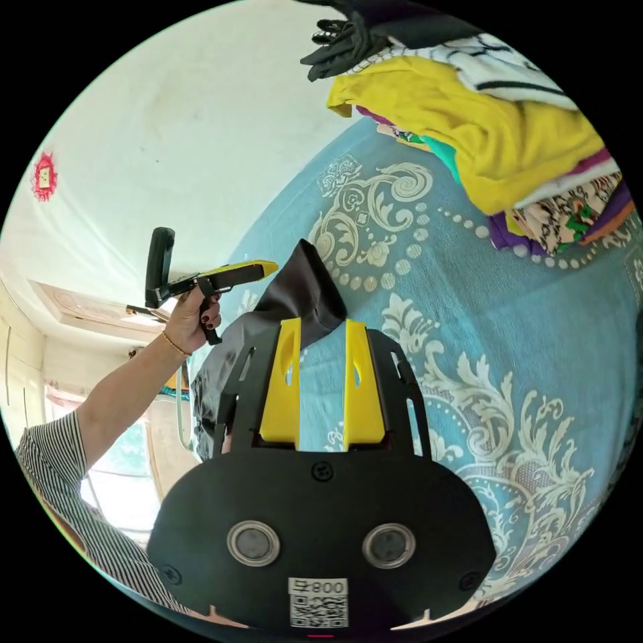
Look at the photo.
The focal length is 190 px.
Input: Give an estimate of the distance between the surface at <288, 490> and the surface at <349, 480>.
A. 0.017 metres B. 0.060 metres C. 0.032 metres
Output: A. 0.017 metres
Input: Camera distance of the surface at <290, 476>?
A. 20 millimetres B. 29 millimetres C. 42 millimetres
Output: C. 42 millimetres
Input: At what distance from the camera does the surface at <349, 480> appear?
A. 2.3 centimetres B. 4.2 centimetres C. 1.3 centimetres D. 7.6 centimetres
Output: B. 4.2 centimetres
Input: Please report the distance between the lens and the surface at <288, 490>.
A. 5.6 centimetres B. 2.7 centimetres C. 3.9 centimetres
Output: C. 3.9 centimetres
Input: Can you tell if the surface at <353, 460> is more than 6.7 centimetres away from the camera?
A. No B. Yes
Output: A. No
